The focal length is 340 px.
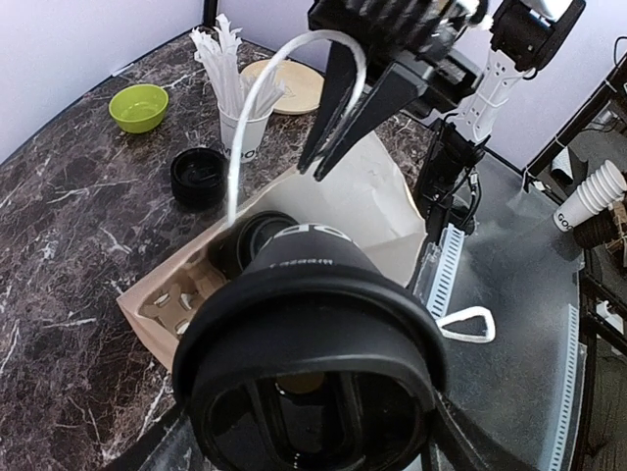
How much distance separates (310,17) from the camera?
151 millimetres

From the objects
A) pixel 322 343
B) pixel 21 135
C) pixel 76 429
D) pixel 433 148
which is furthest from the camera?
pixel 433 148

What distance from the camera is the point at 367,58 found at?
0.509 feet

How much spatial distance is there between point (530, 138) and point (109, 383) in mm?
1010

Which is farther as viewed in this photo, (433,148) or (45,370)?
(433,148)

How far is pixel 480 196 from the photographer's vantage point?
664 mm

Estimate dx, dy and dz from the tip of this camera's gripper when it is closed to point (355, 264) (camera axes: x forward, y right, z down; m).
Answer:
(0.004, 0.012, -0.046)

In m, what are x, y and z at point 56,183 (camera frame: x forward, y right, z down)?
(0.465, -0.430, -0.093)

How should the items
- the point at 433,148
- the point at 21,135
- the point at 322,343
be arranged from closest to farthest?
the point at 322,343 → the point at 21,135 → the point at 433,148

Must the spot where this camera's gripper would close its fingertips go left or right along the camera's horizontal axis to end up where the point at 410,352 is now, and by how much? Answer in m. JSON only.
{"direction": "right", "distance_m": 0.024}

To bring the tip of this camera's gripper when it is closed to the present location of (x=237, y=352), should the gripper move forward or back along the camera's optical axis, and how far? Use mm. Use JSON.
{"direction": "back", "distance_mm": 18}

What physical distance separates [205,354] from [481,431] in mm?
74

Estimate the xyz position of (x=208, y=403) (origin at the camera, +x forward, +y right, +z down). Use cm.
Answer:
(7.4, -2.4, 4.1)

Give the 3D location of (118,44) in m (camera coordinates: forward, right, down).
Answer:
(0.606, -0.433, -0.443)

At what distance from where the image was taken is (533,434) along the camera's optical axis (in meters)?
0.426

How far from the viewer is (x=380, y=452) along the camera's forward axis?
0.268ft

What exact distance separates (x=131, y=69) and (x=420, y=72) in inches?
29.45

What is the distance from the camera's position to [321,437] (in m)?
0.085

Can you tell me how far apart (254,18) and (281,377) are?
3.255ft

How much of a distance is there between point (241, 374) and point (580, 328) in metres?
0.835

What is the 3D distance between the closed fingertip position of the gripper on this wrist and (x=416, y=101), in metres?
0.187

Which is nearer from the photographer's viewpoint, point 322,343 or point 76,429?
point 322,343

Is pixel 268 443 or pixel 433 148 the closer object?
pixel 268 443

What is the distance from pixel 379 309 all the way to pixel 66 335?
0.456m

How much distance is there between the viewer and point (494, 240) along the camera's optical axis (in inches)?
24.42

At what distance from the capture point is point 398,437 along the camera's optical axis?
2.88 inches

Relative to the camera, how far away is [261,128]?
510mm
